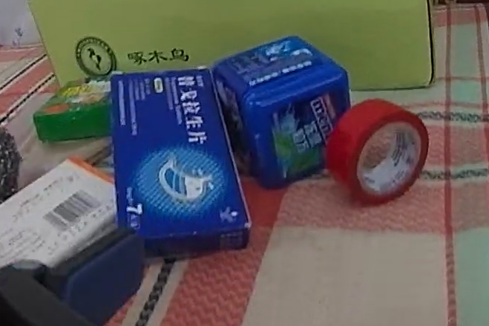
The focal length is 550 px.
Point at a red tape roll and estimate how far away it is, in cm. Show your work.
Position in the image: (379, 149)
Edges: (352, 201), (399, 106)
Size in the image = sqrt((399 - 352)^2 + (201 - 106)^2) = 106 px
Physical size ≈ 4.8 cm
Distance from the camera = focal length * physical size / size in the image = 550 * 4.8 / 106 = 24.9 cm
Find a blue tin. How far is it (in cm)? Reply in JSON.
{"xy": [286, 116], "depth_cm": 25.5}
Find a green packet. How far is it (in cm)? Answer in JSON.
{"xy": [71, 112], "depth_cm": 30.9}
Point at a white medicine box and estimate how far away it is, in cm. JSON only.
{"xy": [34, 227], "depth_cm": 22.9}
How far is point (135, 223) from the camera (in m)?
0.21
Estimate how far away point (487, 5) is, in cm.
42.8
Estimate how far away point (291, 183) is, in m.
0.27
